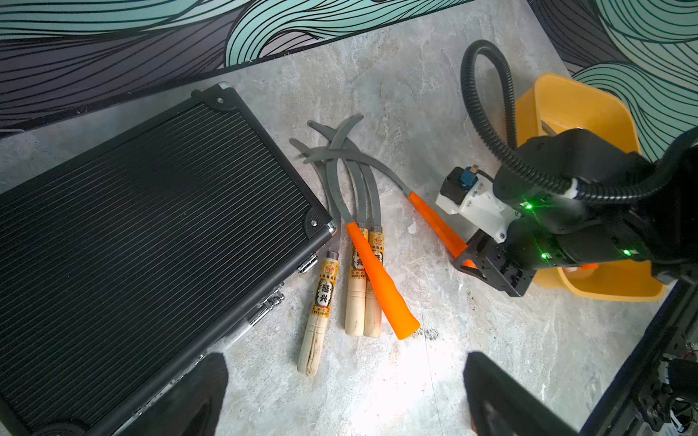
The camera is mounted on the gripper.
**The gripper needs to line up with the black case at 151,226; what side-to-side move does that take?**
Left by 7.1 inches.

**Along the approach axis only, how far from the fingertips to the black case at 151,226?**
5.5 inches.

